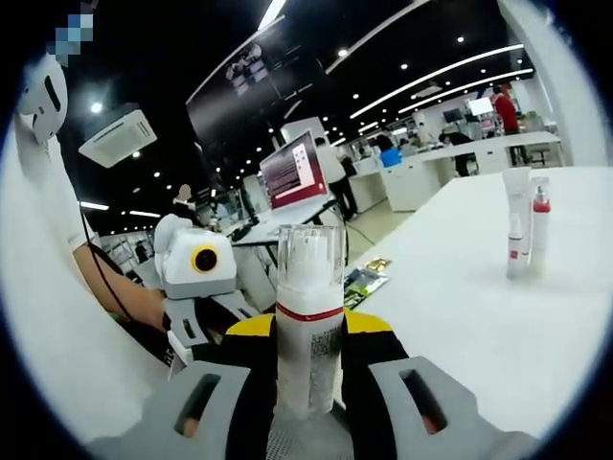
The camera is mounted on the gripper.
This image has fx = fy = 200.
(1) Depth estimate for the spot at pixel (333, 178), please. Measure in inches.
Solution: 140.0 inches
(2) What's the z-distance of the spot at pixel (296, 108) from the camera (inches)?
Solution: 167.6 inches
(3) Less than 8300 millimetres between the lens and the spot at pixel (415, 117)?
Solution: yes
